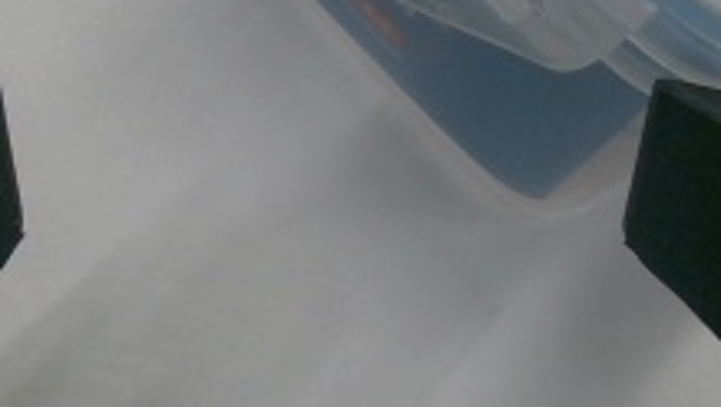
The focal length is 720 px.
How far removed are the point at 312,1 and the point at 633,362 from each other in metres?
0.100

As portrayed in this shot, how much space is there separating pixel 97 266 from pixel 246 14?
6.5 cm

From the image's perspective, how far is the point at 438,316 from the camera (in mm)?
143

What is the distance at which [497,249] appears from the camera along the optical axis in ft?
0.494

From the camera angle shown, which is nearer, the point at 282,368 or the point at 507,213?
the point at 282,368

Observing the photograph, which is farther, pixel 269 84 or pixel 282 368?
pixel 269 84

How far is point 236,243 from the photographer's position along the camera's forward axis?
0.139m

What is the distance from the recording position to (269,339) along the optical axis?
134mm

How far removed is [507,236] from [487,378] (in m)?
0.029

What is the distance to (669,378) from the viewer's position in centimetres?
14.9

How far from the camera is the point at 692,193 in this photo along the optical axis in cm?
9.2

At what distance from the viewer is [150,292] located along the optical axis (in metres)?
0.132

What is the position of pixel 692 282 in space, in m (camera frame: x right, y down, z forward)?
(0.040, 0.009, 0.093)

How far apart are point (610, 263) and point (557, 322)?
1.8cm

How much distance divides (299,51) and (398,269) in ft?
0.173

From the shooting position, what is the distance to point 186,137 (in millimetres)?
145

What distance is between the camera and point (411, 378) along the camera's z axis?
0.137m

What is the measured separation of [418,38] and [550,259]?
52mm

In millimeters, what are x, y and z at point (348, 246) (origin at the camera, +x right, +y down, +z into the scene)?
(-3, 8, 144)

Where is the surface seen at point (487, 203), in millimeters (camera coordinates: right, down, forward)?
(26, 0, 154)
